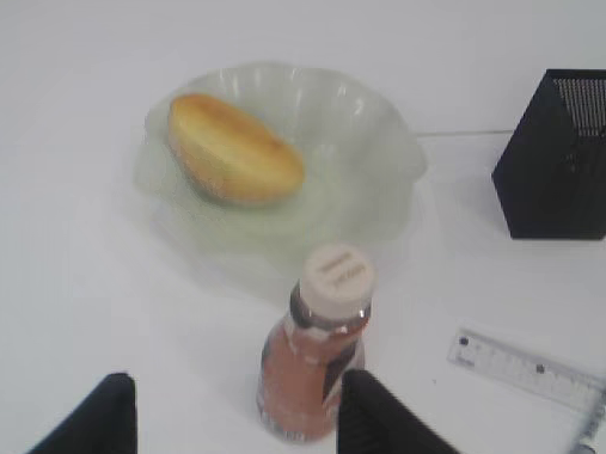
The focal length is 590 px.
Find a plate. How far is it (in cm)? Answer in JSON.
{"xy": [362, 155], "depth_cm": 48.2}
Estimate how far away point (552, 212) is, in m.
0.435
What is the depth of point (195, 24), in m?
0.621
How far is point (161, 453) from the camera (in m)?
0.372
